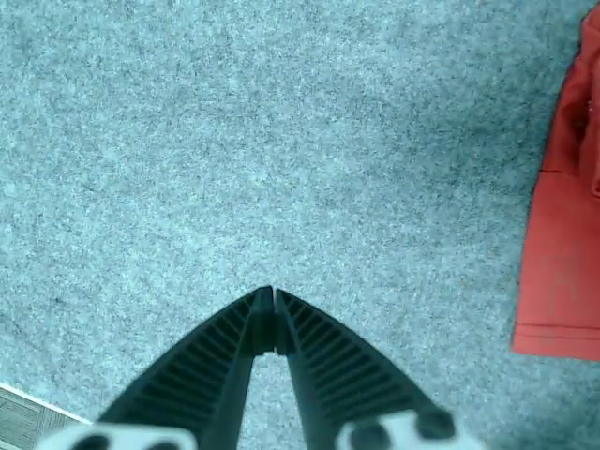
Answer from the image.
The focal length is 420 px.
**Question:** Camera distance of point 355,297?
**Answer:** ~255 mm

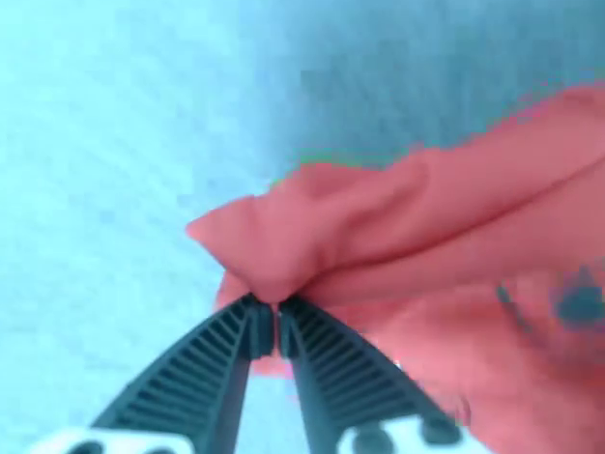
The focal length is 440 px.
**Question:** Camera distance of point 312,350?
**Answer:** ~106 mm

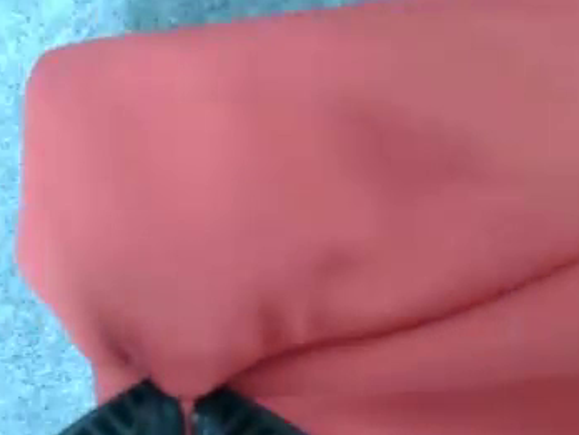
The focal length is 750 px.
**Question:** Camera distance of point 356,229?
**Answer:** ~138 mm

